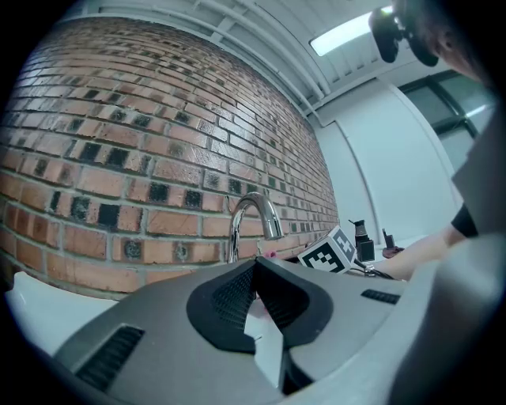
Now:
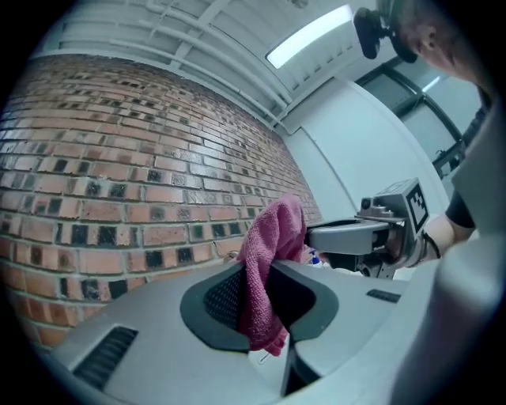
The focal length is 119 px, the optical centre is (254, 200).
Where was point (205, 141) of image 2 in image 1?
[238, 104]
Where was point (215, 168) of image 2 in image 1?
[244, 129]
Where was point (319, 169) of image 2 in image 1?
[345, 167]
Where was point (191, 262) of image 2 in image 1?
[199, 208]
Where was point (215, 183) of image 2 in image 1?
[241, 142]
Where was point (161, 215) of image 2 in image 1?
[180, 152]
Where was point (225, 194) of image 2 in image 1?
[249, 155]
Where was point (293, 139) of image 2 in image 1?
[325, 132]
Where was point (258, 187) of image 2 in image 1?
[283, 162]
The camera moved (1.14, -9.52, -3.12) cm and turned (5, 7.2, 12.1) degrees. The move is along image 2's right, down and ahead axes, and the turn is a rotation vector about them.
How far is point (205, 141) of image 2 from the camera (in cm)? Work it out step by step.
Match in image 1: (238, 104)
Lens distortion: too large to triangulate
Depth: about 52.7 cm
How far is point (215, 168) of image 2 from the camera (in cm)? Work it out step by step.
Match in image 1: (244, 129)
Lens distortion: too large to triangulate
Depth: about 49.8 cm
